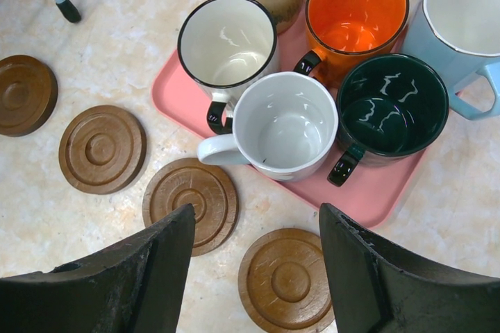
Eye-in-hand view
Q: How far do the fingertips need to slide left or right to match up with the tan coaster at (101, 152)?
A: 192 mm to the left
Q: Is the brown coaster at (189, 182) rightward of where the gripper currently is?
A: no
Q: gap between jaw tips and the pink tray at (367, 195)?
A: 203 mm
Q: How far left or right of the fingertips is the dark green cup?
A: 137 mm to the right
